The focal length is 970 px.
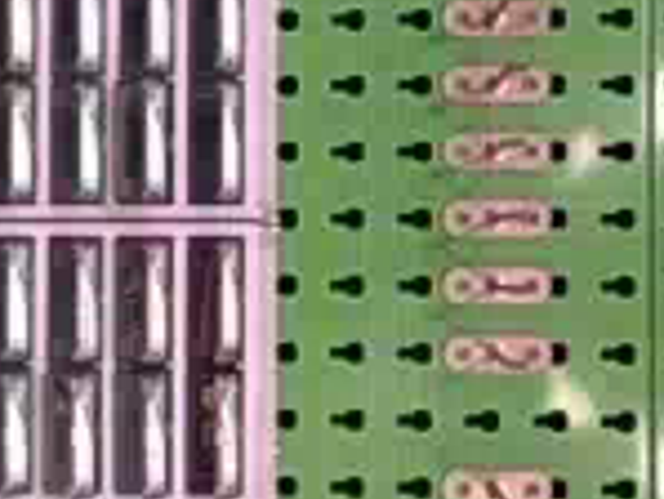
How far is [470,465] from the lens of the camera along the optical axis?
2.360ft

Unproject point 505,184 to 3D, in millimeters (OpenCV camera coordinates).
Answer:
(128, -48, 718)

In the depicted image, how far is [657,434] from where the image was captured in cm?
71.5

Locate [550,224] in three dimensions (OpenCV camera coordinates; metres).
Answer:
(0.167, -0.019, 0.743)

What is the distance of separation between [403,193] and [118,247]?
0.24 m

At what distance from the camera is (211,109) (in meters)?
0.57

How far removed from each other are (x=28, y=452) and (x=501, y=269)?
0.35 m

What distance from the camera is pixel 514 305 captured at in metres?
0.72

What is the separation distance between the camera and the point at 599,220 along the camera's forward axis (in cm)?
73.1

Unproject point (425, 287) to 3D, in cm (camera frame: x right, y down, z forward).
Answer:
(7.1, 2.9, 74.4)

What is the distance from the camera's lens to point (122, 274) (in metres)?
0.57

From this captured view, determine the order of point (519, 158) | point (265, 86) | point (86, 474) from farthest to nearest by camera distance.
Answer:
point (519, 158), point (265, 86), point (86, 474)

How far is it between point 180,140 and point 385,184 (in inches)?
7.87

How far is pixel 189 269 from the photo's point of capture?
22.45 inches

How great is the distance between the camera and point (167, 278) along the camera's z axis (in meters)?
0.57

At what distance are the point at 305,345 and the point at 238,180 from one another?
0.637ft

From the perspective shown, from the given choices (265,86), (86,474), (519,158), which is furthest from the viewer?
(519,158)

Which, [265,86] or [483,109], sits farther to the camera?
[483,109]

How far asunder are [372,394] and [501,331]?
10.6 centimetres

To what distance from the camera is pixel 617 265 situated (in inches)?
28.19

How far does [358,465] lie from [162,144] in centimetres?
29.7

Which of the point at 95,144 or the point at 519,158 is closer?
the point at 95,144

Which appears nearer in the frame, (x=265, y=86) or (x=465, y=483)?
(x=265, y=86)
